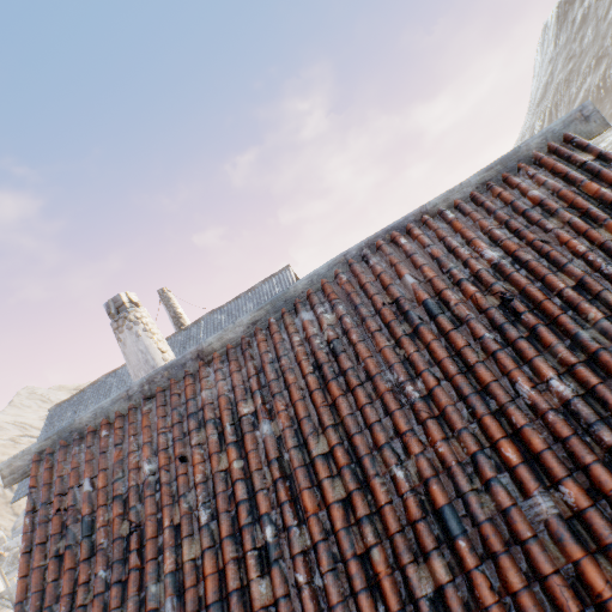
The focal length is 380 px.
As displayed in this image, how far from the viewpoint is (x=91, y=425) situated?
5.03 meters

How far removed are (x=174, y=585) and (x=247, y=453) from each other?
117 cm

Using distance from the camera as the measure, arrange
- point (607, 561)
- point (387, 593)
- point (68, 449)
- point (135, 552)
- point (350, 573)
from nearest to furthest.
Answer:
point (607, 561) < point (387, 593) < point (350, 573) < point (135, 552) < point (68, 449)

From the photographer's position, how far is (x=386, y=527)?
2936mm

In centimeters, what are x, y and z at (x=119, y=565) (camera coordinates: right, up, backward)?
(-174, -243, -383)

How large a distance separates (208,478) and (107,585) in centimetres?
128

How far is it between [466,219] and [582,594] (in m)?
3.31

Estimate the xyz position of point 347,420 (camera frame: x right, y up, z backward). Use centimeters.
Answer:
(39, -103, -351)

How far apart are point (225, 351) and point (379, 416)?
84.2 inches

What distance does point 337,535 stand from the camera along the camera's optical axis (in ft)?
10.0

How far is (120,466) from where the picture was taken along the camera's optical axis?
448 centimetres

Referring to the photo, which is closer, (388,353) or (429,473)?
(429,473)

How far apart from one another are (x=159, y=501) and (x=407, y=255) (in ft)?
11.9

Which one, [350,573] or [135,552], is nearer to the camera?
[350,573]

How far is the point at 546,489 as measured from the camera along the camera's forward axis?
2612 mm

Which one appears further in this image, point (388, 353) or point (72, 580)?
point (72, 580)

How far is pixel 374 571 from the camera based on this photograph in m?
2.82

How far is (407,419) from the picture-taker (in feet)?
10.8

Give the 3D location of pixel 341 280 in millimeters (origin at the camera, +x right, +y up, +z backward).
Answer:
(427, 301, -4431)

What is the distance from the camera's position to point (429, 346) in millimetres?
3541

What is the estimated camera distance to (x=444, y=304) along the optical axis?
3.72 m

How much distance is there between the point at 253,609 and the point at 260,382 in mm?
1897

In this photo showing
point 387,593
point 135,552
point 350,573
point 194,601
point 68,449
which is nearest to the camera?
point 387,593
